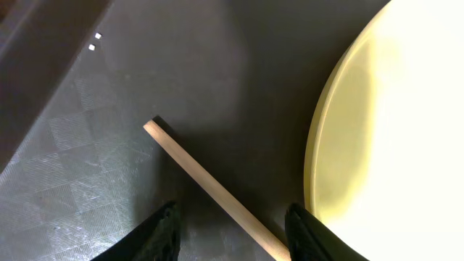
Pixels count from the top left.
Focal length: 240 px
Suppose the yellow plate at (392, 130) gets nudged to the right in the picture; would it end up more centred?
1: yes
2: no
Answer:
2
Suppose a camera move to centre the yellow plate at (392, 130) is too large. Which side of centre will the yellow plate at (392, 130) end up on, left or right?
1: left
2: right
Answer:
1
